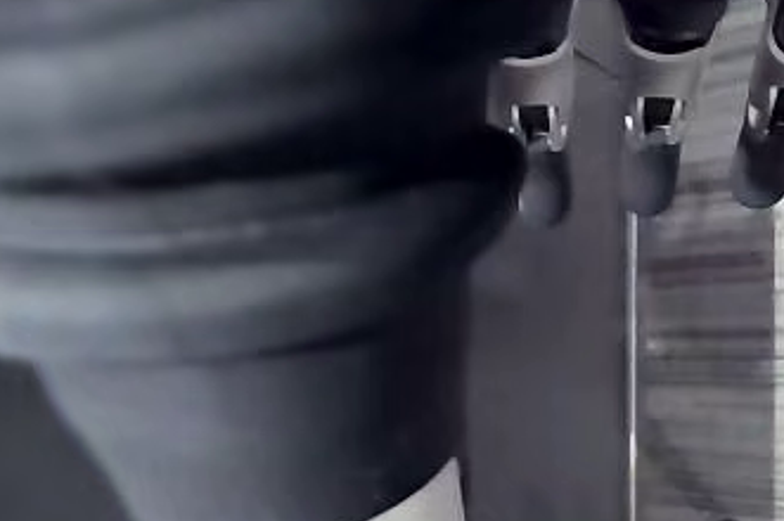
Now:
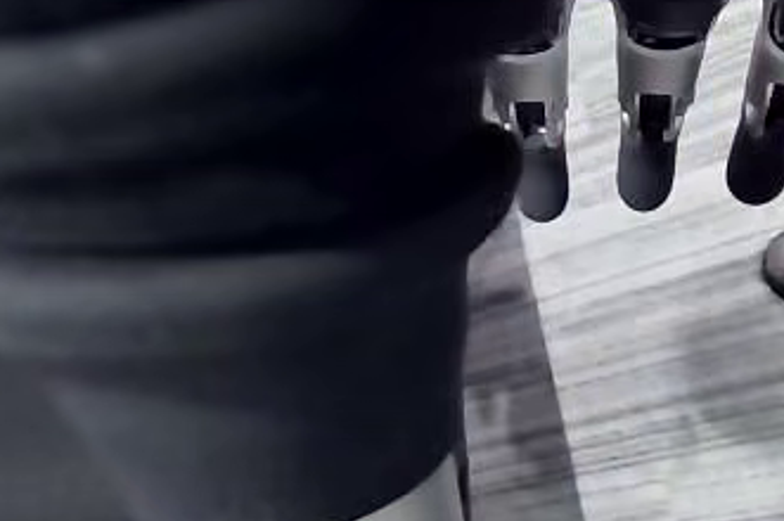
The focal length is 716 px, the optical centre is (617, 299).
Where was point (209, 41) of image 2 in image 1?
on the gripper
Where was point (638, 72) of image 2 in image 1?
on the gripper
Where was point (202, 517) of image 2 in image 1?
on the gripper
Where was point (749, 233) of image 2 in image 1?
out of view
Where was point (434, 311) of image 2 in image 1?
on the gripper
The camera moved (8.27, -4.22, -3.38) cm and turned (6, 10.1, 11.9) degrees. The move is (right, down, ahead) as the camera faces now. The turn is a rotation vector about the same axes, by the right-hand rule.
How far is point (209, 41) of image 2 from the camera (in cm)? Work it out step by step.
In image 1: it moves with the camera, so can't triangulate
Estimated depth ≈ 4.2 cm
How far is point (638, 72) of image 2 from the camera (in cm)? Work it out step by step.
In image 1: it moves with the camera, so can't triangulate
Estimated depth ≈ 13.2 cm
